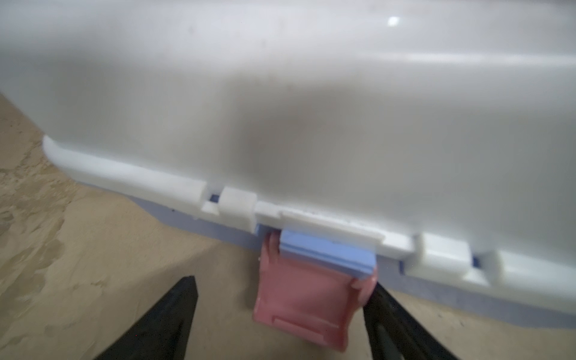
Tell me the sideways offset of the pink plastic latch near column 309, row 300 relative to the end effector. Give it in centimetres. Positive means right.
1.5
